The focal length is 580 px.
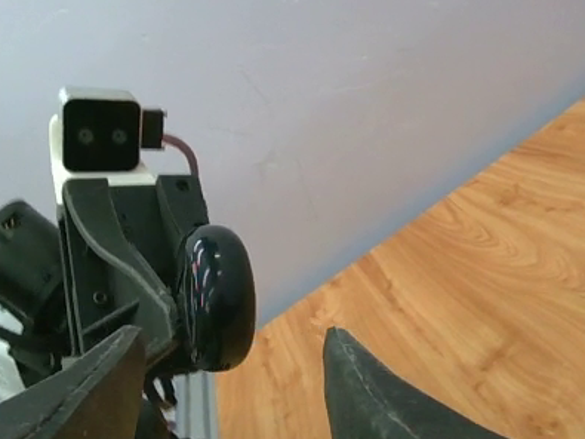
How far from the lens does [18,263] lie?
0.329 meters

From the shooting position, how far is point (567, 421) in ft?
1.309

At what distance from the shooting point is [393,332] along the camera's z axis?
1.993 ft

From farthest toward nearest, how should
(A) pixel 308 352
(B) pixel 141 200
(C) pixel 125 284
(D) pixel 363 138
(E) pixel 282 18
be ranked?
(D) pixel 363 138, (E) pixel 282 18, (A) pixel 308 352, (B) pixel 141 200, (C) pixel 125 284

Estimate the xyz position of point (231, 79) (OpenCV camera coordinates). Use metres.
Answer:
(-0.078, -0.176, 0.741)

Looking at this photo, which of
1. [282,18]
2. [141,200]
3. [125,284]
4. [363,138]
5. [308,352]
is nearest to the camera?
[125,284]

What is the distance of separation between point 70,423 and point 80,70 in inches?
27.27

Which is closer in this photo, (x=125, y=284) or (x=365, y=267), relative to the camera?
(x=125, y=284)

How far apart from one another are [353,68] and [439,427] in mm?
718

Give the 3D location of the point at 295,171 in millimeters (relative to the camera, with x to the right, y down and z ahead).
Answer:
(3, -64, 787)

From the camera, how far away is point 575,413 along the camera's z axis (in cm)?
40.2

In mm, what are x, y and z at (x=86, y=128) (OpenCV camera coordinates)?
(-107, -47, 298)

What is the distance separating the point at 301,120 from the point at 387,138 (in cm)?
12.1

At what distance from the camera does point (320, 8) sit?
2.422 feet

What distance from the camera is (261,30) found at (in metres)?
0.733

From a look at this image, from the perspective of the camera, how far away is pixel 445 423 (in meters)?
0.085

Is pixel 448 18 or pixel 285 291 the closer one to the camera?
pixel 448 18

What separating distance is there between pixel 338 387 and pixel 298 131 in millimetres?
663

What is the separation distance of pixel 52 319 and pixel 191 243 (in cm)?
20.4

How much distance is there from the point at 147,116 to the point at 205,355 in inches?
6.79

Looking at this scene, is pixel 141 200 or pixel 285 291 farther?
pixel 285 291

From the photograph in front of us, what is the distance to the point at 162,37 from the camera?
714mm

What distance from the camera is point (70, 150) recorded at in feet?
0.971
